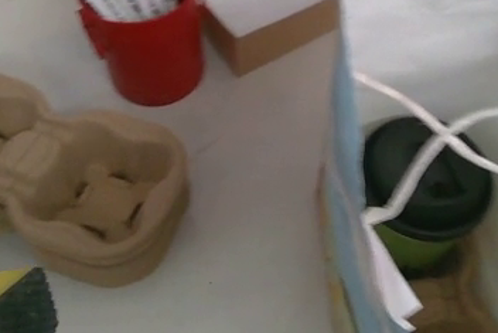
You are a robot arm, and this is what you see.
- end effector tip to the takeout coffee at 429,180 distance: 27 cm
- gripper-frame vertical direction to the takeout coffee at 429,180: down
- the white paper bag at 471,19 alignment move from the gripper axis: 10 cm right, then 3 cm down
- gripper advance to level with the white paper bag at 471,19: 23 cm
